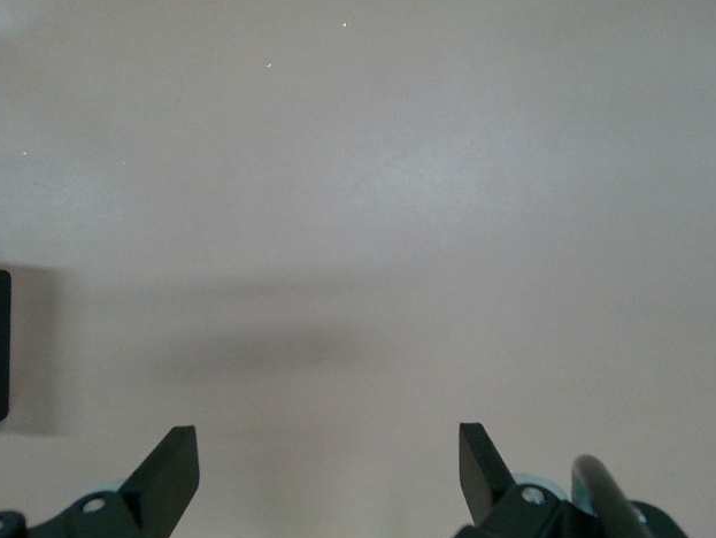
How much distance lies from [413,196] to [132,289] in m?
0.419

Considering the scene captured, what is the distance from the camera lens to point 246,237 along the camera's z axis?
621mm

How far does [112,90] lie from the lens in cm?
60.3

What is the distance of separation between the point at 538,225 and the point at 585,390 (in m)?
0.248

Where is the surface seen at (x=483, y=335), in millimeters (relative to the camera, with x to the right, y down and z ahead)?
(177, 94, 629)

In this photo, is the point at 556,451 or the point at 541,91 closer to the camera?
the point at 541,91

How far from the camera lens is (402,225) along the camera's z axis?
2.016ft

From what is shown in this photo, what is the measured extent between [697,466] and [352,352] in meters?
0.532

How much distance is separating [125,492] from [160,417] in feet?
2.011

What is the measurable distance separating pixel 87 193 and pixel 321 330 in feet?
1.247

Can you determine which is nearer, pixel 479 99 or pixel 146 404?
pixel 479 99

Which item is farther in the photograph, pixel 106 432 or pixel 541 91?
pixel 106 432

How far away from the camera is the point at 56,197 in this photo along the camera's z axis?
621mm

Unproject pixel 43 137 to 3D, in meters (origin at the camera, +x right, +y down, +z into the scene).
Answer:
(-0.437, -0.183, 0.612)

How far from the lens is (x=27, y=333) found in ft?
2.115

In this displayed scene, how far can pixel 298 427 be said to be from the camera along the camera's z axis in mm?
651

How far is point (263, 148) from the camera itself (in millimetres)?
607

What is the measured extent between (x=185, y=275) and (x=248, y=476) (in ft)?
1.030

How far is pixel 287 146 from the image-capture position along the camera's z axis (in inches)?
23.84

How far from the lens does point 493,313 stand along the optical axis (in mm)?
625

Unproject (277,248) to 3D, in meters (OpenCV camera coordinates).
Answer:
(-0.112, -0.028, 0.622)
